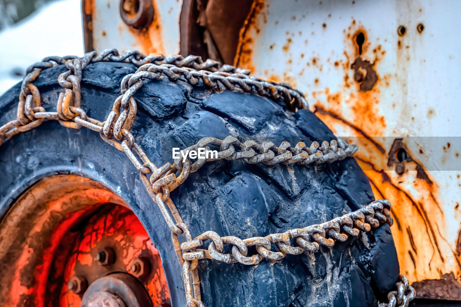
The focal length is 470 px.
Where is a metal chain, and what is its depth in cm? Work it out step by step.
Position in the image: (286, 238)
Endpoints: (184, 258), (391, 218)
Span in the image = sqrt((391 - 184)**2 + (258 - 218)**2) = 211 px
True span ~ 33.0 cm
Distance from the camera = focal length * true span / span in the image = 470 * 33.0 / 211 = 73.5 cm
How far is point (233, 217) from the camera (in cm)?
73.4
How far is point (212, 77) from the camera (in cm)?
88.6
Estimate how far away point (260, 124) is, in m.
0.868
